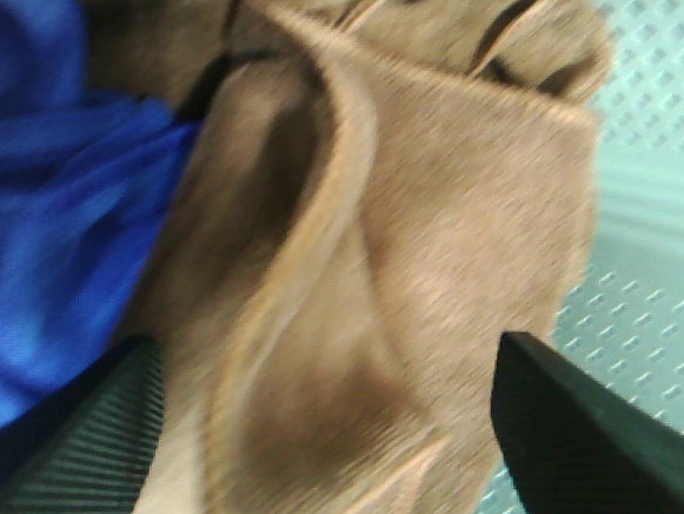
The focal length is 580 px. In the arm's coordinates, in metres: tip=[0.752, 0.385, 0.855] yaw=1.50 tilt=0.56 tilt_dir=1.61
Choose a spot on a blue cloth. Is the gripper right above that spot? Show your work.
Blue cloth: at (65, 171)
Where the gripper would land: (299, 352)
Offset right in the image ≈ -0.040 m
Offset up in the image ≈ 0.040 m
Image right, in the arm's axes = (cos(yaw), sin(yaw)) = (cos(1.50), sin(1.50)) = (0.071, 0.997)
Image up, in the arm's axes = (-sin(yaw), cos(yaw)) = (-0.997, 0.071)
Move = offset right × image right + offset up × image up = -0.040 × (0.071, 0.997) + 0.040 × (-0.997, 0.071) = (-0.043, -0.037) m
New position = tip + move = (0.752, 0.385) + (-0.043, -0.037) = (0.709, 0.348) m
Length of the move = √((-0.043)² + (-0.037)²) = 0.057 m
Lined up (within 0.02 m)? 0.057 ≥ 0.02, so no
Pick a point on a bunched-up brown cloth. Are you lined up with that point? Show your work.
Bunched-up brown cloth: at (384, 206)
Where the gripper would land: (299, 352)
Offset right in the image ≈ 0.059 m
Offset up in the image ≈ 0.014 m
Image right, in the arm's axes = (cos(yaw), sin(yaw)) = (cos(1.50), sin(1.50)) = (0.071, 0.997)
Image up, in the arm's axes = (-sin(yaw), cos(yaw)) = (-0.997, 0.071)
Move = offset right × image right + offset up × image up = 0.059 × (0.071, 0.997) + 0.014 × (-0.997, 0.071) = (-0.010, 0.060) m
New position = tip + move = (0.752, 0.385) + (-0.010, 0.060) = (0.742, 0.445) m
Length of the move = √((-0.010)² + 0.060²) = 0.061 m
Lined up (within 0.02 m)? 0.061 ≥ 0.02, so no
